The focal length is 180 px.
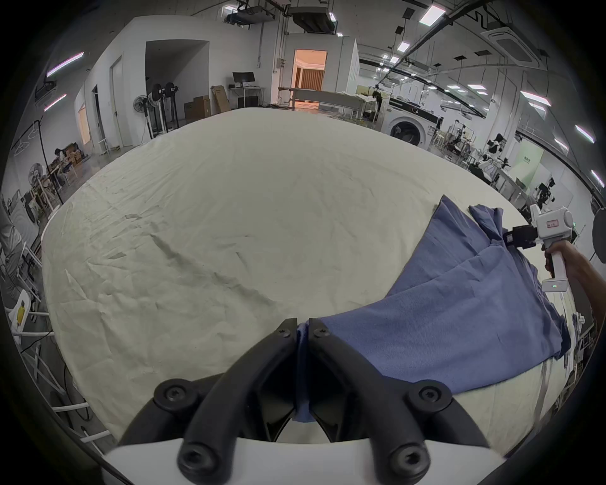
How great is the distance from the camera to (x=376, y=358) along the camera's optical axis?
10.1 cm

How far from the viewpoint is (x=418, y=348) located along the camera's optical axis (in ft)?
0.342

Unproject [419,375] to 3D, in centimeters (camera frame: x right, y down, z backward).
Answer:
(8.9, 10.1, -9.2)

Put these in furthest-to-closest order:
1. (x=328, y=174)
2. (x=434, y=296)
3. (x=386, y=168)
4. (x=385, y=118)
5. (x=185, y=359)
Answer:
(x=385, y=118)
(x=386, y=168)
(x=328, y=174)
(x=434, y=296)
(x=185, y=359)

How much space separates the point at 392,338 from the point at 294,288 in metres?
0.089

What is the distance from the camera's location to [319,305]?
142 millimetres

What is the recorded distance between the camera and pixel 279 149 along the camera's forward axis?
0.354 m

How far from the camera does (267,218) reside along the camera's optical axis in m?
0.200

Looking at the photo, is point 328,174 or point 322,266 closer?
point 322,266

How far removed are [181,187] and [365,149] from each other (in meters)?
0.460

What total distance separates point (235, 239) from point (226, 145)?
31.1 centimetres

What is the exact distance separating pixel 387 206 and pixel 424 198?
4.81 inches

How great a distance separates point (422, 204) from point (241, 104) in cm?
616.5

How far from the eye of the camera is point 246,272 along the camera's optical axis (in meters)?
0.152

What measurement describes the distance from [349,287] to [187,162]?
0.360 meters

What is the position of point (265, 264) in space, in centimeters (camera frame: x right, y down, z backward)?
(-3.5, 2.0, -16.1)

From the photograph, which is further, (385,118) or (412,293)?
(385,118)

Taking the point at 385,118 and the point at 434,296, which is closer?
the point at 434,296

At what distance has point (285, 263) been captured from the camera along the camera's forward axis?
165mm

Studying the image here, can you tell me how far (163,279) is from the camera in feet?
0.429

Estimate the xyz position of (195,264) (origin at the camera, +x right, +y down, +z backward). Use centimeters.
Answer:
(-10.2, 2.1, -14.8)

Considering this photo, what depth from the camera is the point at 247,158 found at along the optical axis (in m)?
0.309

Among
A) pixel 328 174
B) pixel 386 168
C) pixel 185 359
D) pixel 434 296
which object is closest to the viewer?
pixel 185 359
